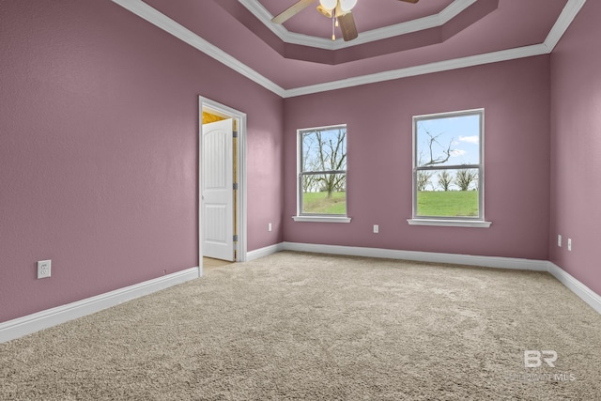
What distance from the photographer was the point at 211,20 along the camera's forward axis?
3029 millimetres

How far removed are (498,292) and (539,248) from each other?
1333 mm

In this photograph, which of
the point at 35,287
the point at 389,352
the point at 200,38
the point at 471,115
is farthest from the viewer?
the point at 471,115

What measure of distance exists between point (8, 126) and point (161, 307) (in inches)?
64.5

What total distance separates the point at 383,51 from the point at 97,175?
3428 millimetres

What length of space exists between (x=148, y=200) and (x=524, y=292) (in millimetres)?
3658

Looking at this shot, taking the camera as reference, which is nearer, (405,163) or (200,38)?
(200,38)

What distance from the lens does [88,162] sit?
93.7 inches

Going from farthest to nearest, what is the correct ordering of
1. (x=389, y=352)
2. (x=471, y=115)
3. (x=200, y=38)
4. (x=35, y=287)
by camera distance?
1. (x=471, y=115)
2. (x=200, y=38)
3. (x=35, y=287)
4. (x=389, y=352)

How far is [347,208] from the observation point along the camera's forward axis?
4.71 m

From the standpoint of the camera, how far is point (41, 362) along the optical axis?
5.40 feet

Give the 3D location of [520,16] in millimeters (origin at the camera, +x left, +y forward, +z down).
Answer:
(-2178, 2986, -1820)

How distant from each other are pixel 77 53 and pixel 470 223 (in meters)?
4.48

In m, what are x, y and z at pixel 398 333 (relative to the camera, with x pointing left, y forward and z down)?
(-0.65, 1.99, 0.88)

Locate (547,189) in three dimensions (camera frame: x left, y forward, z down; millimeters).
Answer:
(-2939, 3600, -134)

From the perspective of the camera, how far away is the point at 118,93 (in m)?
2.60

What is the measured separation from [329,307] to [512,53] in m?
3.75

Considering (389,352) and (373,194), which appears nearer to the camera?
(389,352)

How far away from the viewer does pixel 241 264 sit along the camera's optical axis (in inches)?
160

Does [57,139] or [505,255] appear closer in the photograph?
[57,139]

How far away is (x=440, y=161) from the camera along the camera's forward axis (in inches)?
165

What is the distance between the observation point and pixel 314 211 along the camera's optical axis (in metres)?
5.02

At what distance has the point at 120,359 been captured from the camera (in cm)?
168
